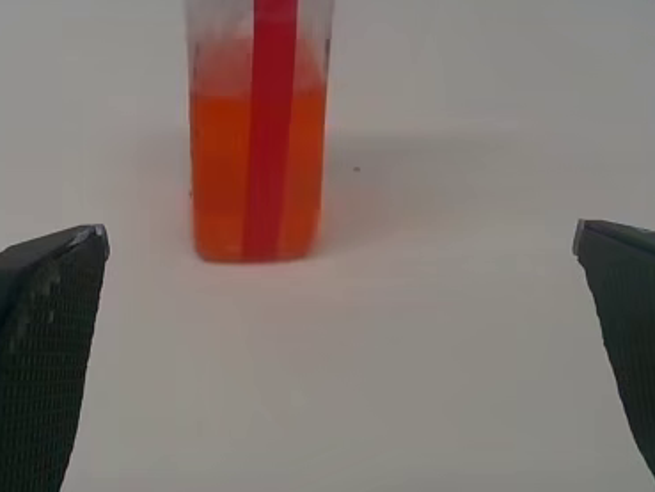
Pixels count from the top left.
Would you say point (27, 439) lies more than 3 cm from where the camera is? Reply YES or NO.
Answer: YES
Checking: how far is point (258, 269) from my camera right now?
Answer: ~22.8 cm
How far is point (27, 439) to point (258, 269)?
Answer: ~15.7 cm
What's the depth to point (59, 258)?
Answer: ~8.4 cm
